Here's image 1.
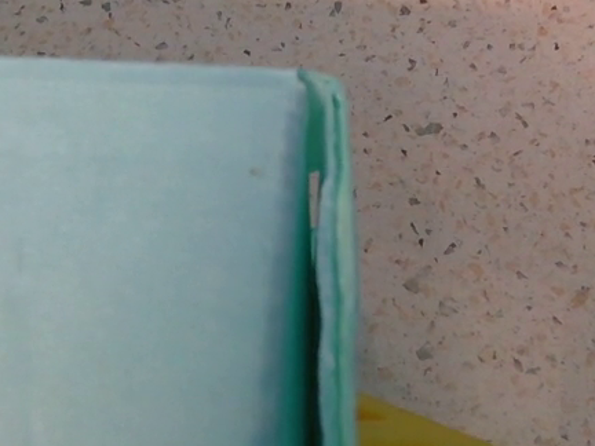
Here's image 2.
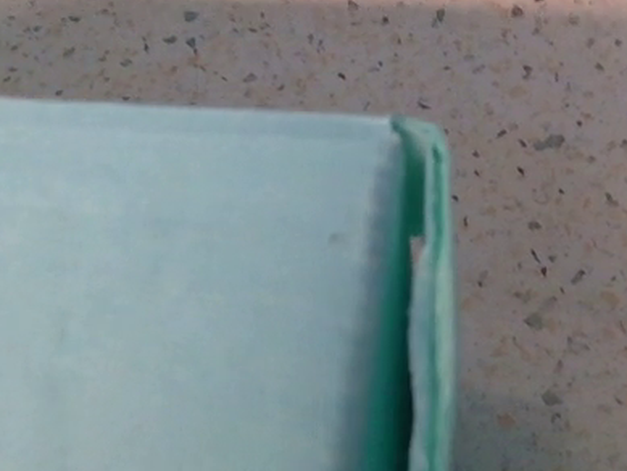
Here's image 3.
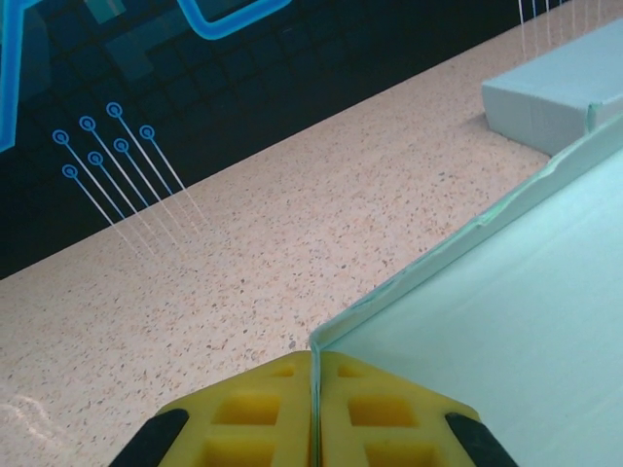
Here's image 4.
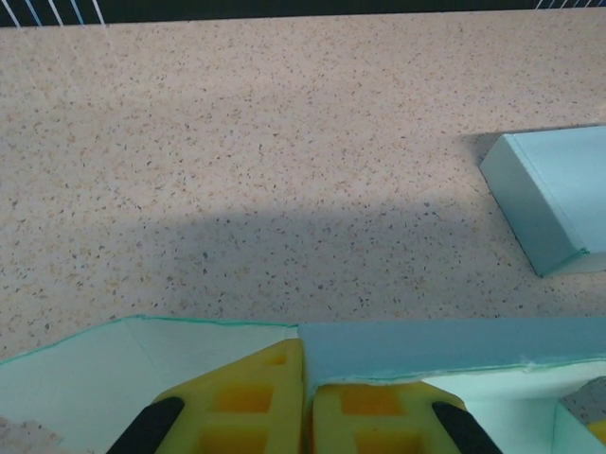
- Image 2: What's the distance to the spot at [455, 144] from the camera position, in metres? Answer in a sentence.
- The depth of the spot at [455, 144] is 0.156 m.
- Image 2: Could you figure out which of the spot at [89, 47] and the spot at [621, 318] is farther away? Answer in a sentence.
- Of the pair the spot at [89, 47] and the spot at [621, 318], the one farther out is the spot at [89, 47].
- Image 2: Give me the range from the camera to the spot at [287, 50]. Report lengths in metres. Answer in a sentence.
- The spot at [287, 50] sits 0.179 m from the camera.
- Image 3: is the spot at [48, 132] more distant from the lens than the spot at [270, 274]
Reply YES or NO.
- YES
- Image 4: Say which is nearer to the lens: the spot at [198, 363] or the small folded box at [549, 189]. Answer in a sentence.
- Looking at the spot at [198, 363] and the small folded box at [549, 189], the camera sits closer to the spot at [198, 363].
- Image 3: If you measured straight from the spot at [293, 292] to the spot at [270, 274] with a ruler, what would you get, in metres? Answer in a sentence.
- Between the spot at [293, 292] and the spot at [270, 274], the distance is 0.032 m.
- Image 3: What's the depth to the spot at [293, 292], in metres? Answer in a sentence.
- Measured from the camera, the spot at [293, 292] is 0.247 m away.
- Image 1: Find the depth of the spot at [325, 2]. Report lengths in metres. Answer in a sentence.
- Measured from the camera, the spot at [325, 2] is 0.161 m away.
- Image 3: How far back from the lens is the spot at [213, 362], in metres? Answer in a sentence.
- Relative to the camera, the spot at [213, 362] sits at a depth of 0.225 m.
